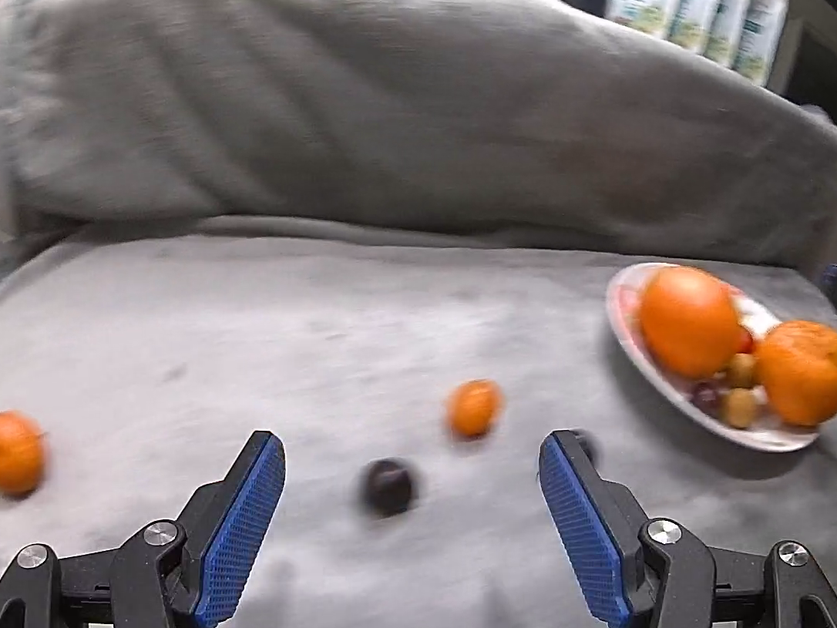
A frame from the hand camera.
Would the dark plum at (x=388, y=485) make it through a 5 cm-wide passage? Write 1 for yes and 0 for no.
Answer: 1
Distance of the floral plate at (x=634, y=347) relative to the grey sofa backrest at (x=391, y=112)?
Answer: I'd say 210 mm.
